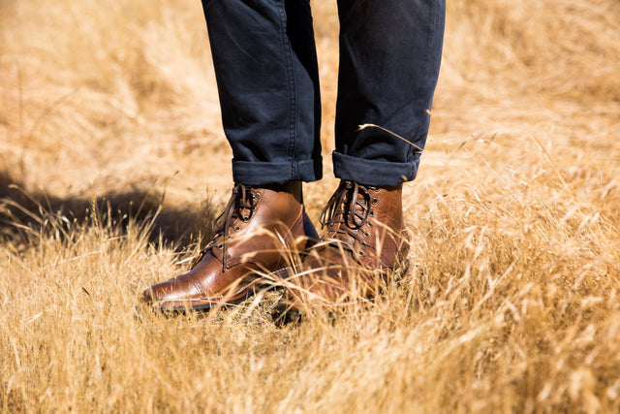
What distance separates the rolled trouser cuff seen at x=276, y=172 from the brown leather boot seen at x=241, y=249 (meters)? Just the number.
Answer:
0.14
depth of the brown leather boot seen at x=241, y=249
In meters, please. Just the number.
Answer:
1.23
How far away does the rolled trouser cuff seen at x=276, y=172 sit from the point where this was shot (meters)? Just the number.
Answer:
1.22
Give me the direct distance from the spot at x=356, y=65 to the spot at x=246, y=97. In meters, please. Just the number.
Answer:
0.19
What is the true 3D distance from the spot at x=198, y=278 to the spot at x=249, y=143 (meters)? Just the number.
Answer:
0.24
